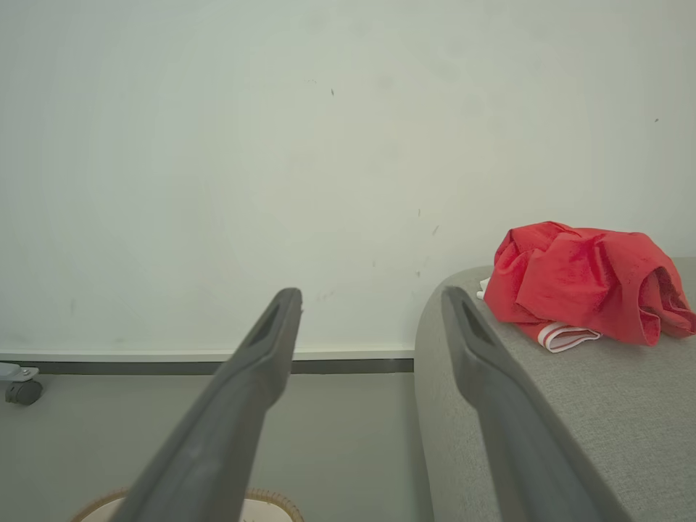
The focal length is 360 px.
**Question:** Not the pixel distance, the real one: how far is the surface at (85,133) from the surface at (148,41)?
**Answer:** ~8.0 inches

**Question:** Tell me the distance from the viewpoint to the surface at (85,133).
**Answer:** ~26.7 inches

**Question:** Checking: how far is the surface at (586,284) from my camera right now?
**Answer:** ~12.4 inches

**Question:** What's the distance from my viewpoint to the surface at (92,354)?
**Answer:** ~33.5 inches

